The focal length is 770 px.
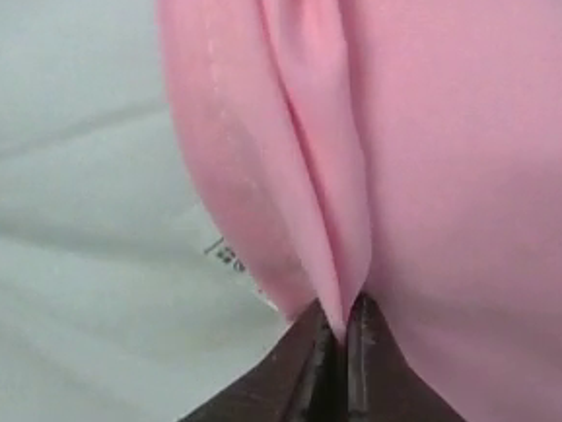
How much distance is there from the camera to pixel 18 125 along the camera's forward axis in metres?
0.129

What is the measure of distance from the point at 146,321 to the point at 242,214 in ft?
0.100

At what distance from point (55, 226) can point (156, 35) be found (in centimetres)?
3.8

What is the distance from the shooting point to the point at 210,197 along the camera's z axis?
0.434 feet

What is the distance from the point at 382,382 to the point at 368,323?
0.027 m

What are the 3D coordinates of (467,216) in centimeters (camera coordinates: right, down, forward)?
(3.6, 0.1, 14.3)

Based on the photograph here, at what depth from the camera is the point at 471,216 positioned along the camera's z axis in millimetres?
143

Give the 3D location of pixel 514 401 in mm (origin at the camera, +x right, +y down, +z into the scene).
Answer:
(54, 44, 171)

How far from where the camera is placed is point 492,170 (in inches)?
5.52

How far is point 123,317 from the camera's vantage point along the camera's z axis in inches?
5.80

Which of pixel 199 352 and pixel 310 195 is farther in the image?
pixel 199 352

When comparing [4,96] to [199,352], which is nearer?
[4,96]

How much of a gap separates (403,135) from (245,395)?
0.062 metres

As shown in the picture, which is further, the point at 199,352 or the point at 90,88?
the point at 199,352

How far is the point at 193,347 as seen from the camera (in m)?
0.149

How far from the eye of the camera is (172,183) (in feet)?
0.433

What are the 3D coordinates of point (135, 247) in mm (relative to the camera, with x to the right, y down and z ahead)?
(-25, 7, 138)

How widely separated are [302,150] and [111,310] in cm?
4.8

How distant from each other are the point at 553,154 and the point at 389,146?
0.032 m

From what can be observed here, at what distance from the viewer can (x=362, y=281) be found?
0.452 ft

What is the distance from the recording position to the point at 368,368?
4.12 inches
